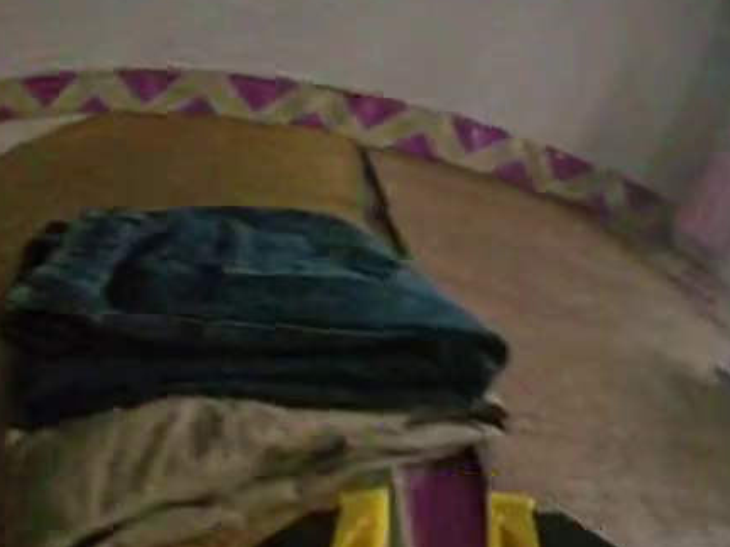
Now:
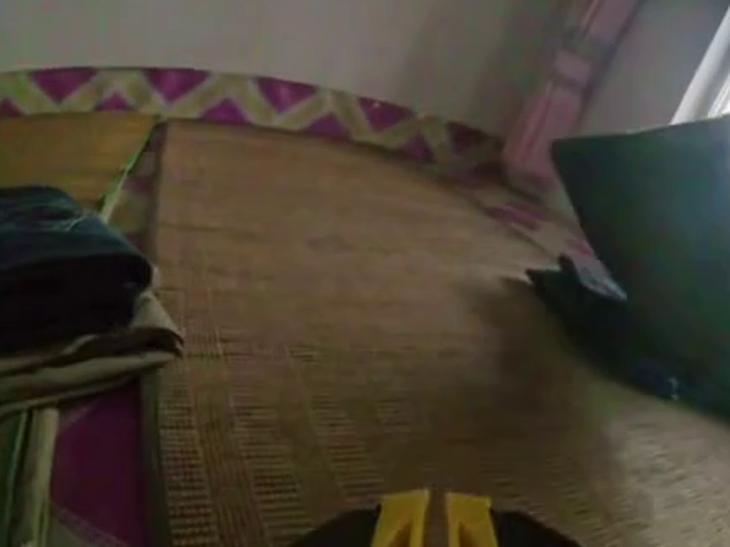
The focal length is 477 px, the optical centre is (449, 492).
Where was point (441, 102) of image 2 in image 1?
[624, 161]
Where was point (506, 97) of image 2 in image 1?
[682, 161]
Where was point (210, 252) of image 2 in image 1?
[480, 312]
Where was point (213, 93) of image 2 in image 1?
[409, 125]
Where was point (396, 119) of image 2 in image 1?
[578, 172]
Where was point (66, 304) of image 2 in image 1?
[431, 372]
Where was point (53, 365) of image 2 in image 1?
[412, 429]
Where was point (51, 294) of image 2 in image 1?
[419, 359]
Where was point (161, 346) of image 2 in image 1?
[493, 422]
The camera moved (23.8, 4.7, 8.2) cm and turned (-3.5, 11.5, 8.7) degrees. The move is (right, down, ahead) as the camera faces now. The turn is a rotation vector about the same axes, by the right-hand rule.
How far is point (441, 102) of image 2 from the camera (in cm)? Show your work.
Match in image 1: (624, 161)
Lens distortion: too large to triangulate
Estimated depth ≈ 186.2 cm
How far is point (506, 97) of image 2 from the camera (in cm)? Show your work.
Match in image 1: (682, 161)
Lens distortion: too large to triangulate
Estimated depth ≈ 194.1 cm
